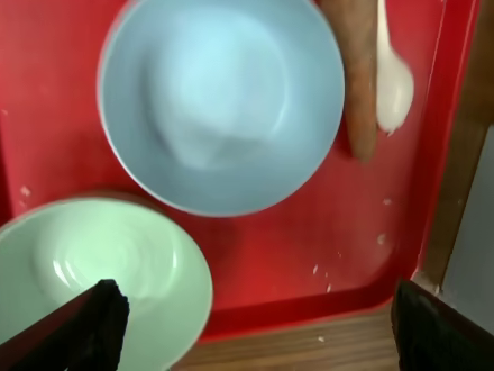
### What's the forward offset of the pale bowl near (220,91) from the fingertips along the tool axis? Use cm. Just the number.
14.4

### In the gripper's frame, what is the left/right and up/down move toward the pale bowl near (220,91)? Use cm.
2.3 left; 1.8 up

